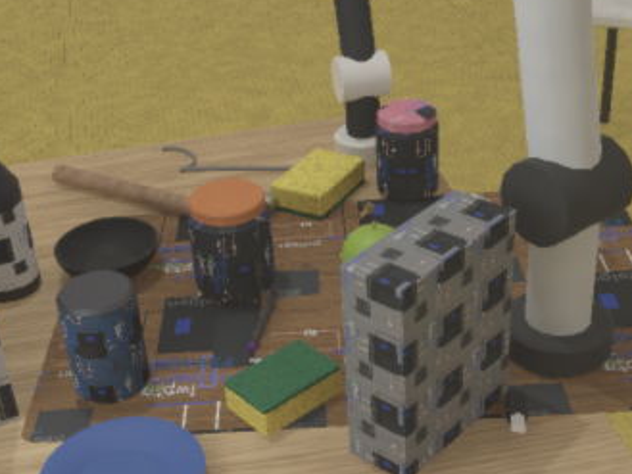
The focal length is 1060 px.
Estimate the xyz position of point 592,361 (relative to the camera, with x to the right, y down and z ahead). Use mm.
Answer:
(257, 116, 996)

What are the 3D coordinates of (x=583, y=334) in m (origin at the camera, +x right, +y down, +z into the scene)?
(0.249, 0.092, 1.000)

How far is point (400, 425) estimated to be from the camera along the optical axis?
0.863 meters

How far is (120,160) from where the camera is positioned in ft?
4.780

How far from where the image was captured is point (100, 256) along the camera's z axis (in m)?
1.231

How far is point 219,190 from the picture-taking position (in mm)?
1126

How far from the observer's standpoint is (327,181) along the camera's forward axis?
4.235 ft

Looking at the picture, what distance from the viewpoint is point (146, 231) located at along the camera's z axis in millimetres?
1225

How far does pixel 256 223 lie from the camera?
1.099 m

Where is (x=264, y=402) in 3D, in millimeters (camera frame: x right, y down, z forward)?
(-47, 148, 944)

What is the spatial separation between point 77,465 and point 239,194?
339 mm

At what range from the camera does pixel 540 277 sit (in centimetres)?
97.9

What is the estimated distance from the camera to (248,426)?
96.5cm
